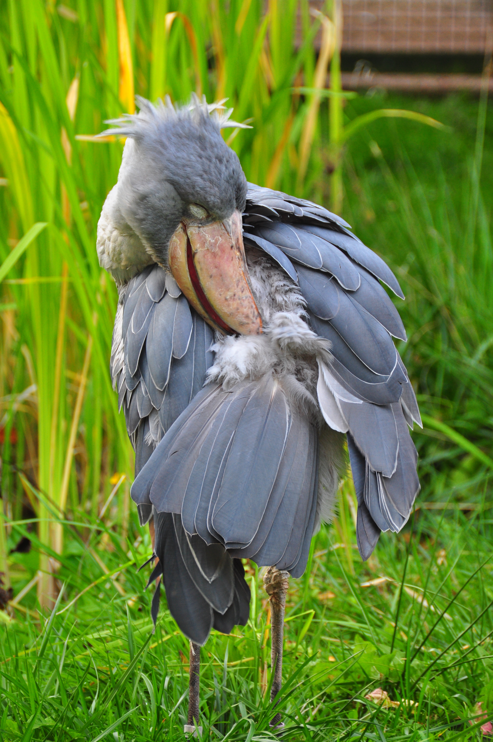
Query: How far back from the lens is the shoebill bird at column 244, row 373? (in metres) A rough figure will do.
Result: 1.45 metres
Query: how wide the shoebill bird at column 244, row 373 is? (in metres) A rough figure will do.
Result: 0.44 metres
